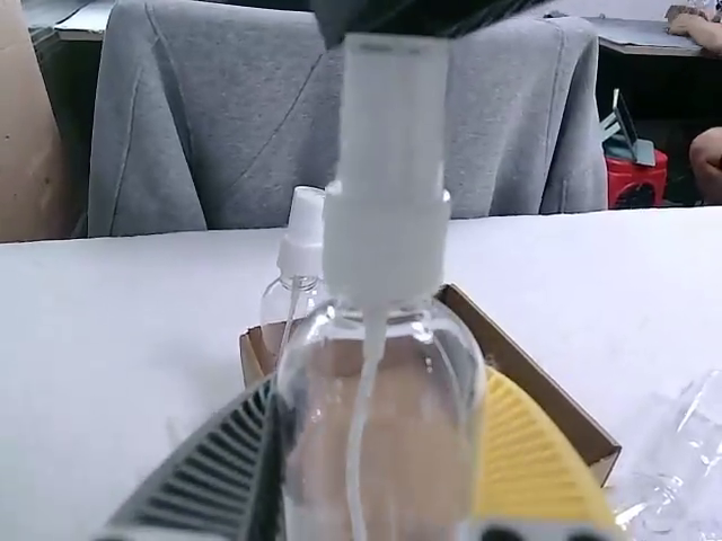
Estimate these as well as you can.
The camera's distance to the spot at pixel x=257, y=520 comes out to 0.08 m.
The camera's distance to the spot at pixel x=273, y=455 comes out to 0.09 m.
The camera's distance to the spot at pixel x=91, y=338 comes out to 0.36 m.
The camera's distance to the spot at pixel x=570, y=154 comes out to 0.56 m.
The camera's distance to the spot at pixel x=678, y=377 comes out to 0.37 m.
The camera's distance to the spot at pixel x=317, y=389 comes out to 0.09 m.
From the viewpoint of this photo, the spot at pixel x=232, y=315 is 0.39 m away.
